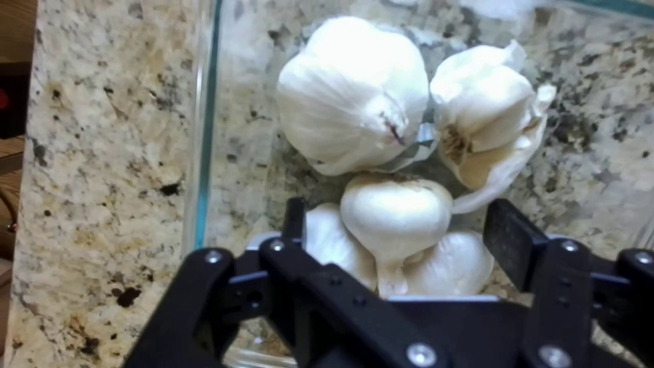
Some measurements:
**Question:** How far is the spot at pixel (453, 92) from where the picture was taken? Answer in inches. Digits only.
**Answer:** 5.8

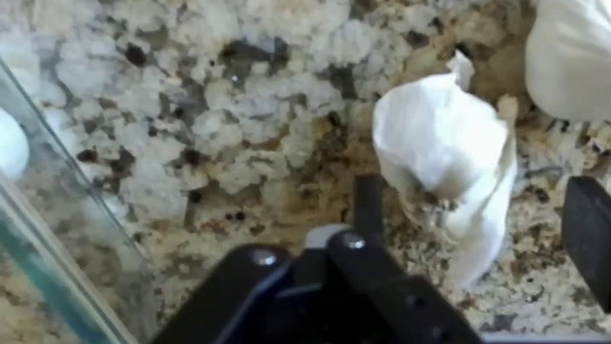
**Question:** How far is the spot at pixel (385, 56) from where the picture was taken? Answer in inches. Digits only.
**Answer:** 7.1

